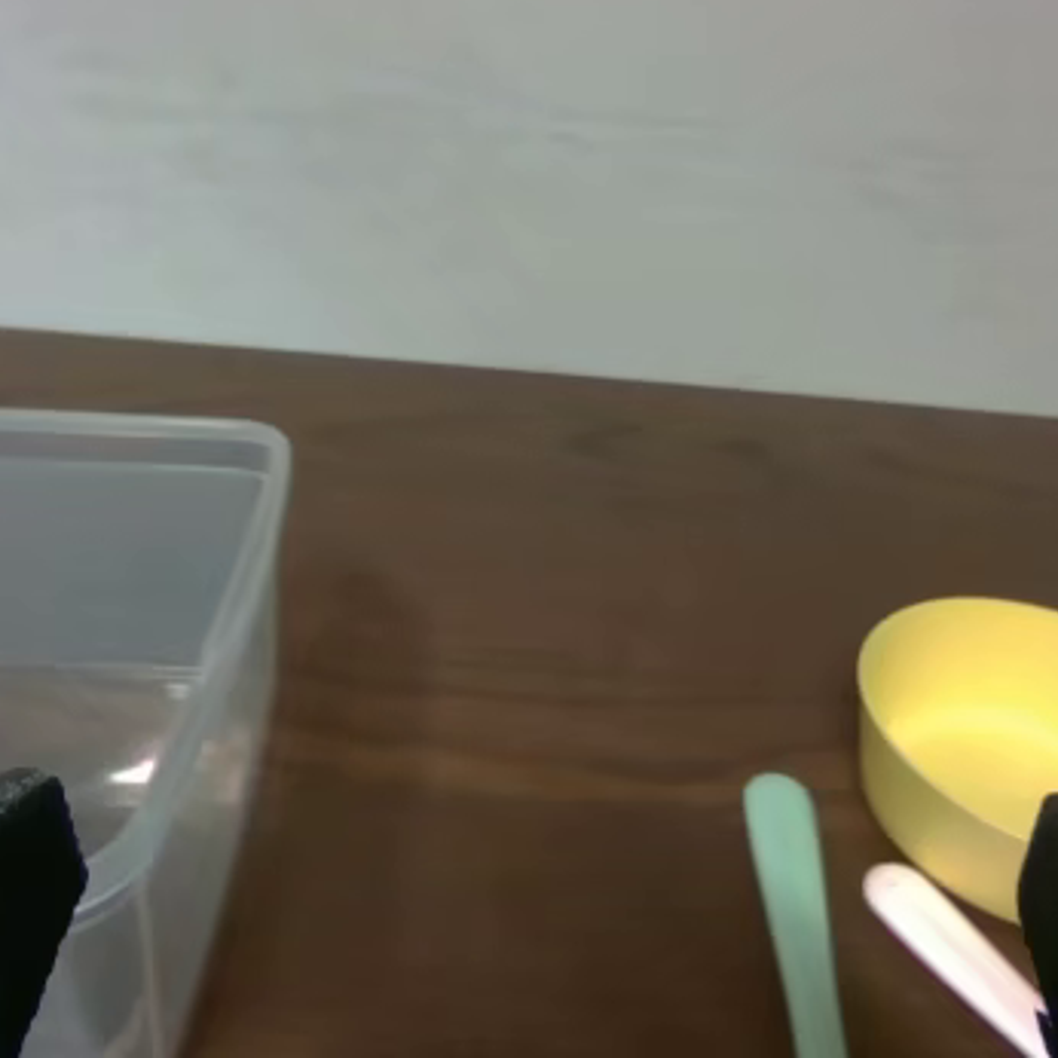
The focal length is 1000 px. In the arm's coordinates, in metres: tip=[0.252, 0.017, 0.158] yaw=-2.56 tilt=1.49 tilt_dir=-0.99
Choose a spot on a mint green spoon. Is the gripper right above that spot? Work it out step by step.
Mint green spoon: at (778, 808)
Where the gripper would land: below the picture
Gap right in the picture ≈ 0.080 m
Gap up in the picture ≈ 0.167 m
Picture right, in the arm's axes = (cos(yaw), sin(yaw)) = (cos(-2.56), sin(-2.56)) = (-0.836, -0.549)
Picture up, in the arm's axes = (-sin(yaw), cos(yaw)) = (0.549, -0.836)
Move = gap right × picture right + gap up × picture up = 0.080 × (-0.836, -0.549) + 0.167 × (0.549, -0.836) = (0.025, -0.184) m
New position = tip + move = (0.252, 0.017) + (0.025, -0.184) = (0.277, -0.167) m
Length of the move = √(0.025² + (-0.184)²) = 0.186 m
Lined up (within 0.02 m)? 0.186 ≥ 0.02, so no
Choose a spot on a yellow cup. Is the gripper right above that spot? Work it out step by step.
Yellow cup: at (1022, 707)
Where the gripper would land: below the picture
Gap right in the picture ≈ 0.178 m
Gap up in the picture ≈ 0.214 m
Picture right, in the arm's axes = (cos(yaw), sin(yaw)) = (cos(-2.56), sin(-2.56)) = (-0.836, -0.549)
Picture up, in the arm's axes = (-sin(yaw), cos(yaw)) = (0.549, -0.836)
Move = gap right × picture right + gap up × picture up = 0.178 × (-0.836, -0.549) + 0.214 × (0.549, -0.836) = (-0.031, -0.277) m
New position = tip + move = (0.252, 0.017) + (-0.031, -0.277) = (0.221, -0.260) m
Length of the move = √((-0.031)² + (-0.277)²) = 0.279 m
Lined up (within 0.02 m)? 0.279 ≥ 0.02, so no
